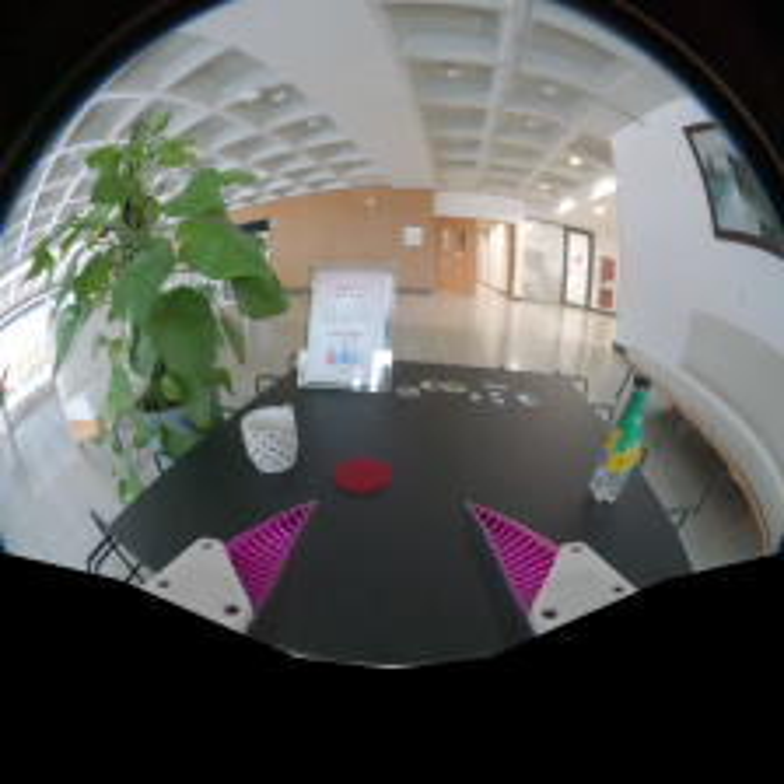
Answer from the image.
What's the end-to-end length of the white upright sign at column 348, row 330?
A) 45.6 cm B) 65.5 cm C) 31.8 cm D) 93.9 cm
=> C) 31.8 cm
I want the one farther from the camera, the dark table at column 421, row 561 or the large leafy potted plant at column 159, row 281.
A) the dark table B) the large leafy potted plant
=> B) the large leafy potted plant
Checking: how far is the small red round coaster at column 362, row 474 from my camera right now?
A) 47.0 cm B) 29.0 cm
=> A) 47.0 cm
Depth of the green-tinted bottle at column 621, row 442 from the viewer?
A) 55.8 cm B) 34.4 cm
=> B) 34.4 cm
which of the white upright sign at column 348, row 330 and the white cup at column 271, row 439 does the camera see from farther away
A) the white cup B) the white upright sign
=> B) the white upright sign
